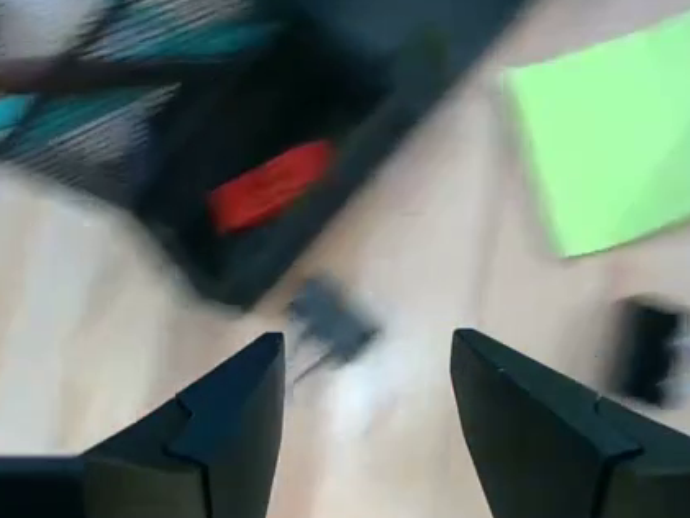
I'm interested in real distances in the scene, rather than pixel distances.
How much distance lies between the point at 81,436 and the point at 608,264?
0.224 metres

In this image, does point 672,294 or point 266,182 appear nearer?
point 672,294

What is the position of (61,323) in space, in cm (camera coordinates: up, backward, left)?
(-3.0, -24.2, 13.3)

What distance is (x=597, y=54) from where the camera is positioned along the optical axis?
0.659 ft

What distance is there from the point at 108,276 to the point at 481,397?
200 mm

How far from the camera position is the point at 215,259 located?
22.2 cm

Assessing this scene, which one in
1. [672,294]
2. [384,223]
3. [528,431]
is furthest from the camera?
[384,223]

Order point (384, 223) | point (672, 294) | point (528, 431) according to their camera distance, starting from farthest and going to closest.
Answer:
1. point (384, 223)
2. point (672, 294)
3. point (528, 431)

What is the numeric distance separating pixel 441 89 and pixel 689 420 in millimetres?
145

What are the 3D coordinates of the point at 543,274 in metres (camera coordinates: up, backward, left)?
(-0.006, -0.191, -0.070)

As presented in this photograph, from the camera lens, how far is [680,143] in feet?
0.610

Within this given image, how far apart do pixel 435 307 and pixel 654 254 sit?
0.076 metres

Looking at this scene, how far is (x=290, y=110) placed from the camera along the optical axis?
23.2 cm

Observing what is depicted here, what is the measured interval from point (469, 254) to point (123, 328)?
15.2cm

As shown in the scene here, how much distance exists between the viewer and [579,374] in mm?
181

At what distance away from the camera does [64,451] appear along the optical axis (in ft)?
0.745

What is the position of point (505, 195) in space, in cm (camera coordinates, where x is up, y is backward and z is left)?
(2.4, -20.0, -6.0)

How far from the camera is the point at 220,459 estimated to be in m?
0.061

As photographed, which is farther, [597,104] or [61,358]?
[61,358]

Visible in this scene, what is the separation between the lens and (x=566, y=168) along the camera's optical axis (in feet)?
0.636

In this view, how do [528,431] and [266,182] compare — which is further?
[266,182]

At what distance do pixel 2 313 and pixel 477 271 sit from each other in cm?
22.6

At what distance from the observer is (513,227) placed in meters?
0.197
